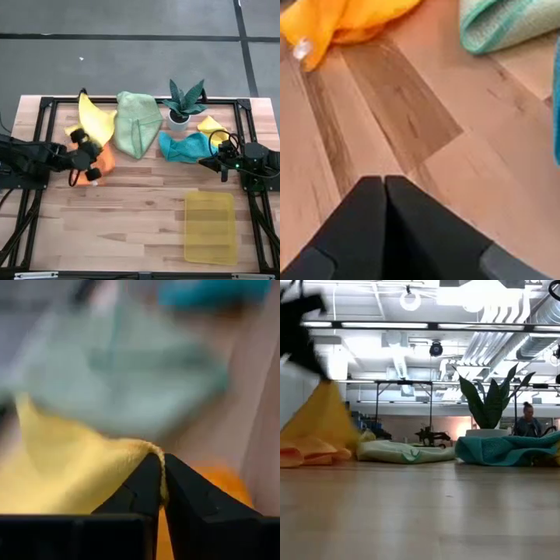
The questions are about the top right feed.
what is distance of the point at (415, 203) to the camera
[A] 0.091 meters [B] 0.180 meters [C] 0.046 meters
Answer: A
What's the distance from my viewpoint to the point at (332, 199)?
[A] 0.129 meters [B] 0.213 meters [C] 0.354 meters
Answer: C
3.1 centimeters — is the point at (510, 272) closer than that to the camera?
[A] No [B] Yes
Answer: A
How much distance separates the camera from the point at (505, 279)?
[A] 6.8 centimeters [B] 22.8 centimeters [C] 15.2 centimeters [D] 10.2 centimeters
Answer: A
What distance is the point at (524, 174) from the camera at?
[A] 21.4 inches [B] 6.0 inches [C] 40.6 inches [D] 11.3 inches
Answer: D
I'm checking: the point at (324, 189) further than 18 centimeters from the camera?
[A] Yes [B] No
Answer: A
